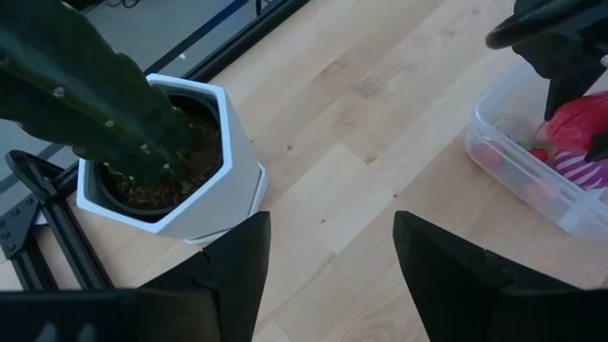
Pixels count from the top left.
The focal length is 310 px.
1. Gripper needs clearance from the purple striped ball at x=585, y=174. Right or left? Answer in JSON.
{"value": "left"}
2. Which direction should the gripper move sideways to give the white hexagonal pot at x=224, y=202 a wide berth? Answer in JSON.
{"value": "right"}
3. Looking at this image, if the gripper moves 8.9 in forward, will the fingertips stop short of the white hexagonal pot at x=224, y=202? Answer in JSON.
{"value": false}
